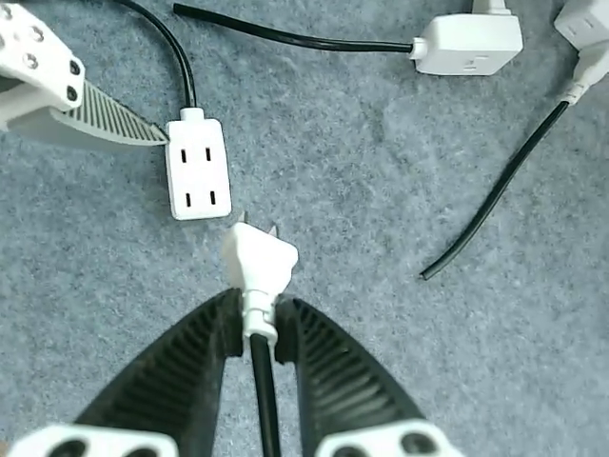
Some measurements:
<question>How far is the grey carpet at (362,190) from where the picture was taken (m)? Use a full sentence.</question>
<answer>From the viewpoint of this photo, the grey carpet at (362,190) is 0.259 metres away.</answer>
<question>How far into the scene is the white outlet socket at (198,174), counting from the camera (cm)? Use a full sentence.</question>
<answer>Measured from the camera, the white outlet socket at (198,174) is 22.4 centimetres away.</answer>
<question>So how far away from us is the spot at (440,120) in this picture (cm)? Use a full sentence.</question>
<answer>The camera sees the spot at (440,120) at a depth of 26.7 centimetres.</answer>
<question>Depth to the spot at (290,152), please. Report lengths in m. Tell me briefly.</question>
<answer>The depth of the spot at (290,152) is 0.257 metres.</answer>
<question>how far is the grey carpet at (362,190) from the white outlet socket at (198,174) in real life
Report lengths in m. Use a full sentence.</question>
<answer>The actual distance between the white outlet socket at (198,174) and the grey carpet at (362,190) is close to 0.097 metres.</answer>
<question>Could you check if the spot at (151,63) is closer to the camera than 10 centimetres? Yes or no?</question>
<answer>no</answer>
